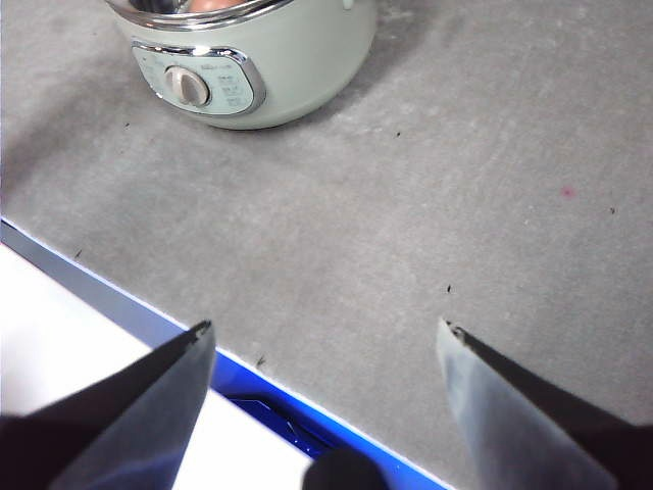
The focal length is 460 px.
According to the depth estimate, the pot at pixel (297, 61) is 39.0 centimetres from the camera.
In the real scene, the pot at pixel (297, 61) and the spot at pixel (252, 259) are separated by 17.4 centimetres, point to point.
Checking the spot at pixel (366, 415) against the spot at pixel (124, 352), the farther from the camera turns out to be the spot at pixel (124, 352).
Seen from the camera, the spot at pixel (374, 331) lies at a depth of 36.1 centimetres.
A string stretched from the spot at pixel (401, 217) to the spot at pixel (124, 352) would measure 26.0 centimetres.
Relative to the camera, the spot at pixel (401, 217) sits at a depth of 40.1 centimetres.
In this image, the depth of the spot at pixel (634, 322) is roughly 33.2 centimetres.
